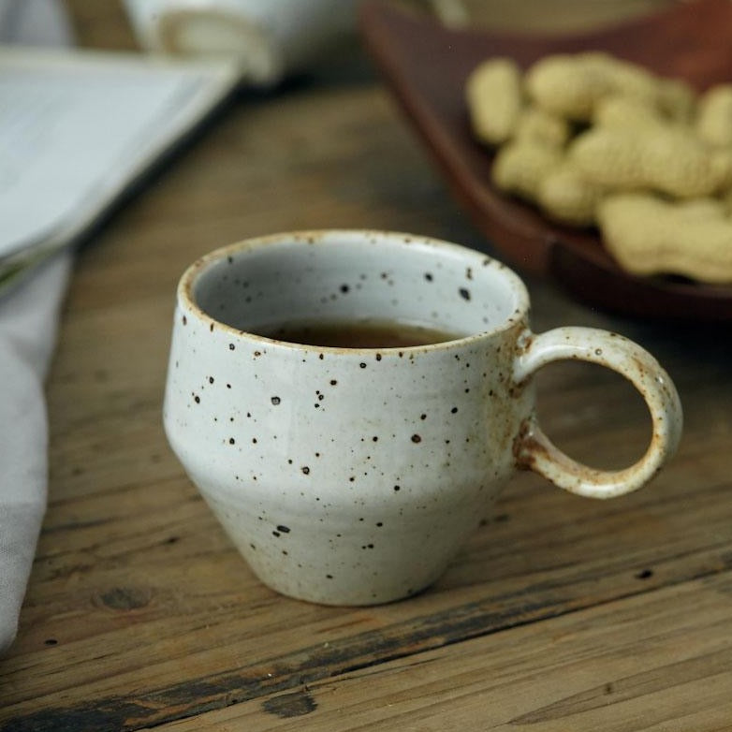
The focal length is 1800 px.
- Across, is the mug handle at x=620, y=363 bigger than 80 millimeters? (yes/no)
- no
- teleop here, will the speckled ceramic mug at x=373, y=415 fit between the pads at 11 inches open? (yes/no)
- yes
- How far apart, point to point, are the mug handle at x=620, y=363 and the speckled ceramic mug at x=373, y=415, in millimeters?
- ~56 millimeters
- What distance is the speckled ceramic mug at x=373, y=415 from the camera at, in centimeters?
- ~39.2 centimeters
